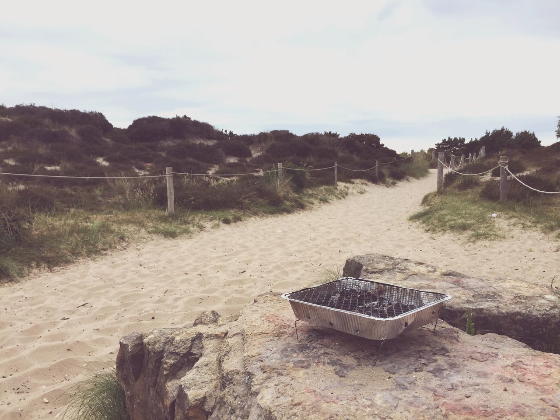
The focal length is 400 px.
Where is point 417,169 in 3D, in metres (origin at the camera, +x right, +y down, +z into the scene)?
(7.97, -2.37, 22.89)

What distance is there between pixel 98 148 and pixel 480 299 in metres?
17.5

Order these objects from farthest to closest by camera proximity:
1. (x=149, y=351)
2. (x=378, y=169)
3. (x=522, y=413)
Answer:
(x=378, y=169) → (x=149, y=351) → (x=522, y=413)

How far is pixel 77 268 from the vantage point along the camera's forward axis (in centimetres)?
561

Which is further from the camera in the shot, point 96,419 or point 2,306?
point 2,306

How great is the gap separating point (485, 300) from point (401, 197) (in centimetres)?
1211

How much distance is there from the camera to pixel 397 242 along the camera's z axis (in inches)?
289

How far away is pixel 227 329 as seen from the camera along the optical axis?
8.39 feet

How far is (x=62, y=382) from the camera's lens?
3221 millimetres

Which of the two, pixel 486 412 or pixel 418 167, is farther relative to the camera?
pixel 418 167

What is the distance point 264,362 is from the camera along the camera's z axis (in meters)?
2.00

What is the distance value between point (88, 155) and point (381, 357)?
56.1 ft

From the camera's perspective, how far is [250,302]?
4.58 meters

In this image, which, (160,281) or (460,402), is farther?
(160,281)

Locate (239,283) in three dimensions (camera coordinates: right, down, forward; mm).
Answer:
(-530, 976, 5234)

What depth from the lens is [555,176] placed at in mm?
9852

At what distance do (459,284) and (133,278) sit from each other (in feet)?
13.3

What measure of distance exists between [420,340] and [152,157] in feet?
54.6

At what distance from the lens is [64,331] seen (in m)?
3.96

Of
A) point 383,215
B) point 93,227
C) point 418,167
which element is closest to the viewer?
point 93,227

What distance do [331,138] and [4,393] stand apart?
23.8 m

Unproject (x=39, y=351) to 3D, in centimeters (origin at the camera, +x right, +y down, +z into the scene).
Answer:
(-219, 129, 361)

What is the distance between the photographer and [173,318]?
4227 mm
